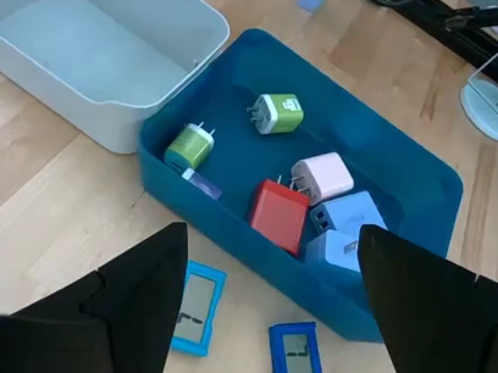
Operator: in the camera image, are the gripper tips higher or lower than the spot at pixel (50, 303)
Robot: higher
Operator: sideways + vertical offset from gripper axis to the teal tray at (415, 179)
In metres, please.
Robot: right: 0.173, then down: 0.090
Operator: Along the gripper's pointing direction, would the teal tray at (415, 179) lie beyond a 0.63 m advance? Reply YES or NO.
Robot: NO
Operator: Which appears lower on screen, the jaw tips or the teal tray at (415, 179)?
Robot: the jaw tips
